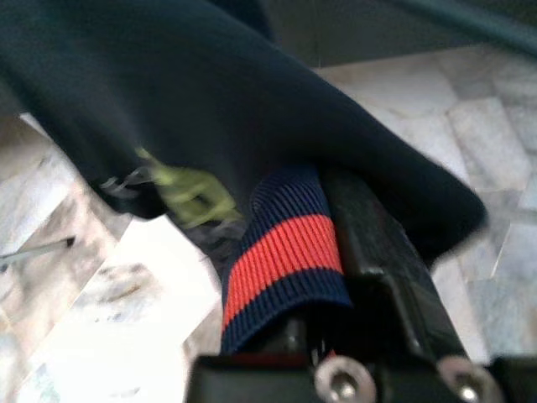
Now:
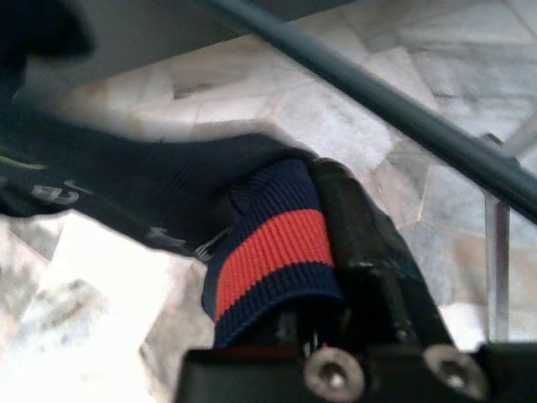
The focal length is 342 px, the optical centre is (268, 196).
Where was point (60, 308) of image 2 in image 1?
[119, 286]
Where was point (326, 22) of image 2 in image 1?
[418, 64]
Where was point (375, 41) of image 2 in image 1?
[467, 89]
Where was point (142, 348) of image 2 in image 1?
[187, 342]
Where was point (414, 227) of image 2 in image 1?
[485, 283]
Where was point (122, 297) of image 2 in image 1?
[176, 289]
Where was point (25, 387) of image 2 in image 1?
[76, 352]
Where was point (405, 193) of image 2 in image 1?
[480, 245]
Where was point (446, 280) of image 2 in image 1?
[517, 347]
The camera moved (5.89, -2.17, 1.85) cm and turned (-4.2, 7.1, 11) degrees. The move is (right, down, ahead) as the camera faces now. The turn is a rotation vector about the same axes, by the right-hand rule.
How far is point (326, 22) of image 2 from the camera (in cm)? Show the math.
Match in image 1: (418, 64)
Lens distortion: small
With the camera's turn undone = (418, 64) rotated by (4.2, -7.1, -11) degrees = (345, 18)
Disparity in x = 345 - 326 = 19 px
Pixels from centre = 345 - 268 = 77 px
Depth = (focal length * move right - pixels from centre * move ahead) / disparity = (342 * 5.89 - 77 * 1.85) / 19 = (2014.38 - 142.45) / 19 = 1871.93 / 19 = 98.5 cm
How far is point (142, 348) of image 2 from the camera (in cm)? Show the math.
Match in image 1: (187, 342)
Lens distortion: small
With the camera's turn undone = (187, 342) rotated by (4.2, -7.1, -11) degrees = (172, 334)
Disparity in x = 172 - 142 = 30 px
Pixels from centre = 172 - 268 = -96 px
Depth = (focal length * move right - pixels from centre * move ahead) / disparity = (342 * 5.89 - (-96) * 1.85) / 30 = (2014.38 - (-177.6)) / 30 = 2191.98 / 30 = 73.1 cm
